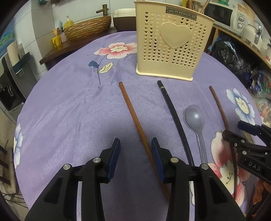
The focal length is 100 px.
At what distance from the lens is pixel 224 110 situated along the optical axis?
0.161m

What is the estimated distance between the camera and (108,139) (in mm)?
129

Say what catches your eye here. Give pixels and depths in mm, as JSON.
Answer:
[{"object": "brown chopstick", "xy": [135, 119], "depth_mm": 146}, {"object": "grey spoon", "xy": [194, 118], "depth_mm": 135}, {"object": "desk", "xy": [67, 105], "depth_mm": 160}, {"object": "cream holder", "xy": [172, 44], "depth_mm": 144}]

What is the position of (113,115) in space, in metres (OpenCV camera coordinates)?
(-0.032, 0.002, 0.150)

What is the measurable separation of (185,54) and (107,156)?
0.674ft

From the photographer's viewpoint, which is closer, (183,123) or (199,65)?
(183,123)

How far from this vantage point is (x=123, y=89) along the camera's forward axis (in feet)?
0.584

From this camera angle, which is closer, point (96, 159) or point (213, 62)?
point (96, 159)

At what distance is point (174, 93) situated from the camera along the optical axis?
0.180 metres

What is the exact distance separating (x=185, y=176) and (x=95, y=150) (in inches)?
4.21

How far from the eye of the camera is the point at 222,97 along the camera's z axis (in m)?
0.181

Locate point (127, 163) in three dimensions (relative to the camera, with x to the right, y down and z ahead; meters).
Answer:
(-0.009, 0.058, 0.112)

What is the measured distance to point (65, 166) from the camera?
62 mm

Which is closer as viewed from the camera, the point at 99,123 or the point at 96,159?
the point at 96,159

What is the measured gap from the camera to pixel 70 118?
0.477 ft

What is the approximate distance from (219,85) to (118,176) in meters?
0.310

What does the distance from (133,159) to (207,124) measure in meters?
0.129

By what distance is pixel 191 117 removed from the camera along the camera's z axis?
0.137m
